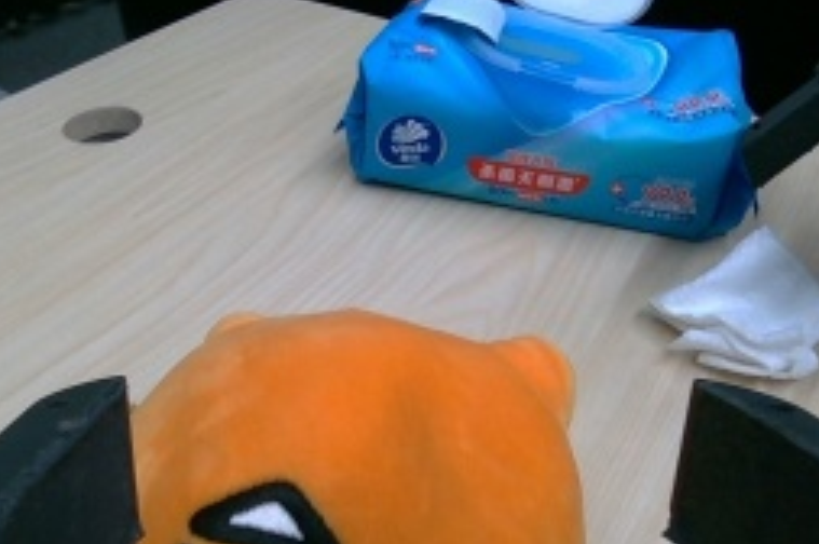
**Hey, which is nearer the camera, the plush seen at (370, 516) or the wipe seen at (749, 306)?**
The plush.

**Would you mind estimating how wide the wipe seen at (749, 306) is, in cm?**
5.8cm.

